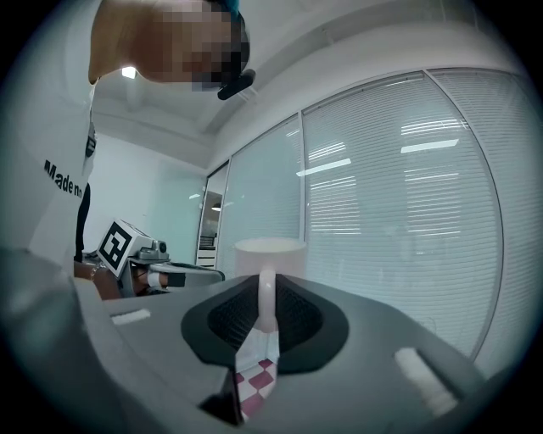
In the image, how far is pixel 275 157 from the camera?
1.25 meters

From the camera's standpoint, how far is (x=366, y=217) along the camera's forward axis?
0.64 metres

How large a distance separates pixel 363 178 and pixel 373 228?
0.31 metres

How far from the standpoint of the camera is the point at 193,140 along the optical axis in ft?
7.99

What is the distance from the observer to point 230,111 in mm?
2246

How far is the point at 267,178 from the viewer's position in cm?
126.8

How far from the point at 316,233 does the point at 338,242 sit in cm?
16.2

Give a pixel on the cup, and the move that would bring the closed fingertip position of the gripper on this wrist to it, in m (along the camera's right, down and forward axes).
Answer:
(270, 253), offset (0.006, -0.018, 0.005)

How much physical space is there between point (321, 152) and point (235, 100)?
7.728ft

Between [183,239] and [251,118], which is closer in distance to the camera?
[251,118]

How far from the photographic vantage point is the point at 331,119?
0.88m

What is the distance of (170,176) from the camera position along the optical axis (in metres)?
2.11

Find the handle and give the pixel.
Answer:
(267, 299)

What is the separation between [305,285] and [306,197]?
916mm

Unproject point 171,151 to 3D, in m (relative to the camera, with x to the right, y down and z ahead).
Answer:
(-2.086, -1.319, 2.114)

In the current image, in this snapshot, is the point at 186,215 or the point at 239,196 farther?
the point at 186,215

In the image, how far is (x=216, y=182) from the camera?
234.5cm

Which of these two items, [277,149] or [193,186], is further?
[193,186]

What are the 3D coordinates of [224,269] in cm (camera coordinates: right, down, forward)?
(-61.9, 72.7, 154.2)
